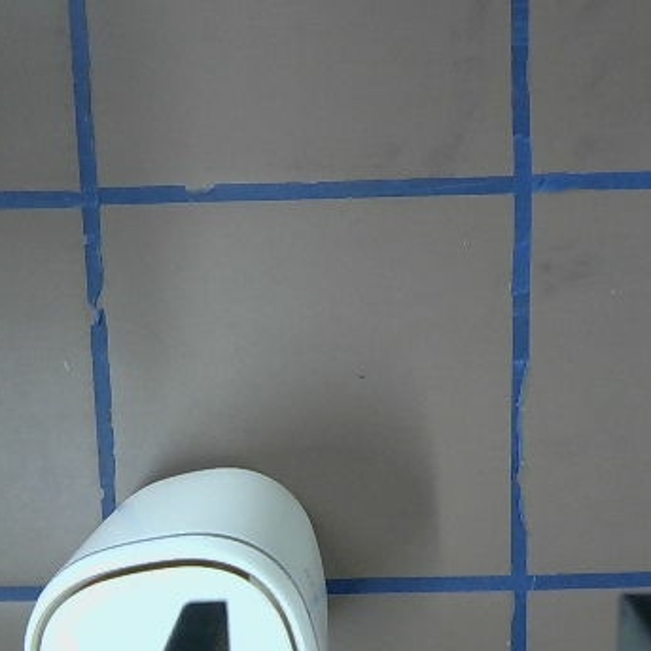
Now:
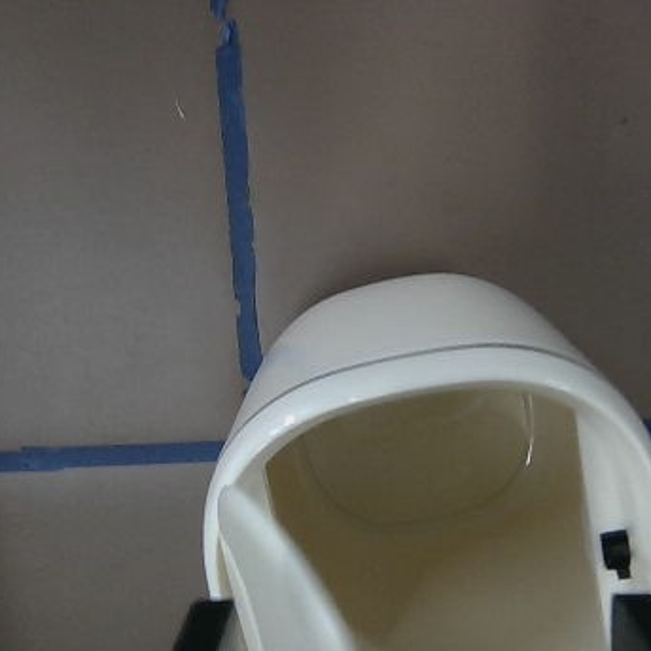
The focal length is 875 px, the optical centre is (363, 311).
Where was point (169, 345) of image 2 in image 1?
[55, 517]
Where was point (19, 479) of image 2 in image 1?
out of view
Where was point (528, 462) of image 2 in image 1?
hidden
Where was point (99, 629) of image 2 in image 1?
out of view
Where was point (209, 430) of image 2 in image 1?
hidden
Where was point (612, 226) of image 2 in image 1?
[358, 444]
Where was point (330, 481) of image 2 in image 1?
hidden
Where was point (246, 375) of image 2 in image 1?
hidden
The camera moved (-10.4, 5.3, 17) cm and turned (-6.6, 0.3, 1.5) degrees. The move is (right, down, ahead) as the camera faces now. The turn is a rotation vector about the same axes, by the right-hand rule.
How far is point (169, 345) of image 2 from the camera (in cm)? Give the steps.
Match in image 1: (55, 517)
Lens distortion: small
With the camera's turn undone = (55, 517) rotated by (6.6, -0.3, -1.5) degrees = (60, 421)
Disparity in x = 60 - 169 = -109 px
Pixels from centre = 60 - 363 = -303 px
Depth = (focal length × move right - pixels from centre × move ahead) / disparity = (875 × (-10.4) - (-303) × 17) / (-109) = (-9100 - (-5151)) / (-109) = -3949 / (-109) = 36.2 cm
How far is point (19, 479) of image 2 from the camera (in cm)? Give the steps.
Match in image 1: out of view, so can't triangulate
Depth ≈ 37.7 cm
